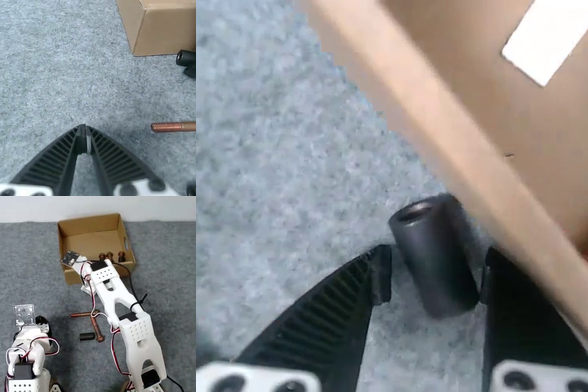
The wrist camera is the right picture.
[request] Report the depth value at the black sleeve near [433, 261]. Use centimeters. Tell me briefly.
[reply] The distance from the camera to the black sleeve near [433, 261] is 11 cm.
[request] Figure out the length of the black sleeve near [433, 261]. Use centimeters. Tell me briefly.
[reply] Measured along its longest side, the black sleeve near [433, 261] is about 4 cm.
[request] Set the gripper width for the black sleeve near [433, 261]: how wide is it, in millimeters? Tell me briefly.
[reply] The black sleeve near [433, 261] has a width of 19 mm.
